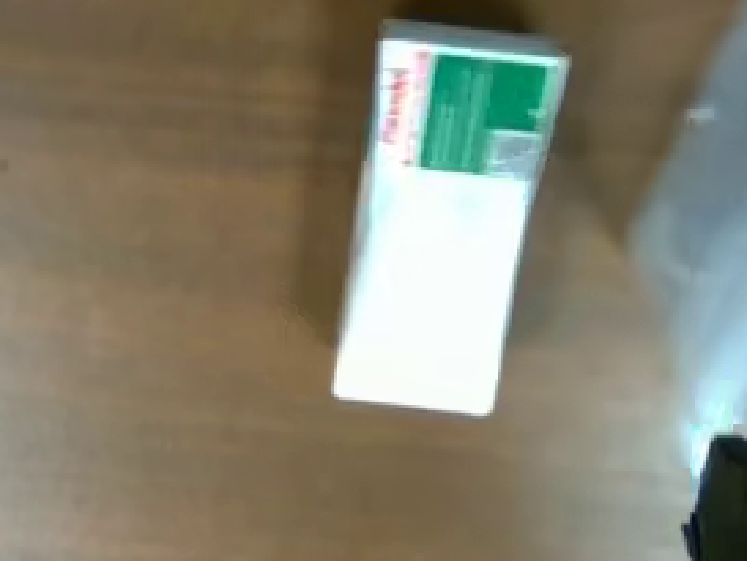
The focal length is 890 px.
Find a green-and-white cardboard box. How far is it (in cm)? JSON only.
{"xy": [469, 86], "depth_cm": 24.0}
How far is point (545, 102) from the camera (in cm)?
24.3
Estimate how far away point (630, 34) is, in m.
0.264
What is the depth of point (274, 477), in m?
0.329
